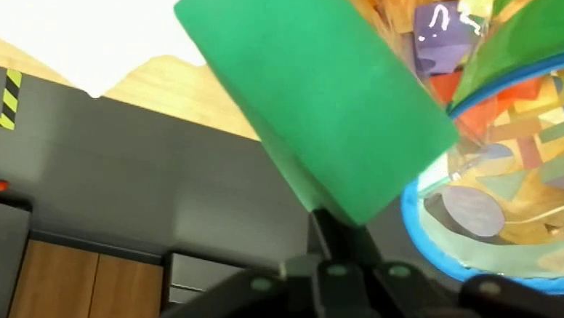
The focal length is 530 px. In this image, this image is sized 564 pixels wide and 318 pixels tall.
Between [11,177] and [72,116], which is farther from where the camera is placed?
[11,177]

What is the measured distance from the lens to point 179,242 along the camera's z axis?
2.619 metres

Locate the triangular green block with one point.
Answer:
(319,75)

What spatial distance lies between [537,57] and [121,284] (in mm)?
2522

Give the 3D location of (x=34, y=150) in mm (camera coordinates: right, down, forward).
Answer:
(-967, -35, 2026)

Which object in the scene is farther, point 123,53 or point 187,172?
point 187,172

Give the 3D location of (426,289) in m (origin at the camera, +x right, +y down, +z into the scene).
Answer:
(0.032, 0.029, 0.121)

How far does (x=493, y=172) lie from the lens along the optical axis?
51.1 cm

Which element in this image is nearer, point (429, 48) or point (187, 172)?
point (429, 48)

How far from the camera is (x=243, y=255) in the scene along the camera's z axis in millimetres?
2755

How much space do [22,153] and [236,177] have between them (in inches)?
33.72

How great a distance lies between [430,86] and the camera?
1.532ft

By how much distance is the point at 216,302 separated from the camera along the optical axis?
0.357 feet

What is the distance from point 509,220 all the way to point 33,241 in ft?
7.791

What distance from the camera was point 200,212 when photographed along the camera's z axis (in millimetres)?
2418

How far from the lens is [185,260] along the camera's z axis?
2702mm

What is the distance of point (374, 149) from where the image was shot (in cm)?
14.6

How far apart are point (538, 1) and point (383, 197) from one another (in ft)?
0.589
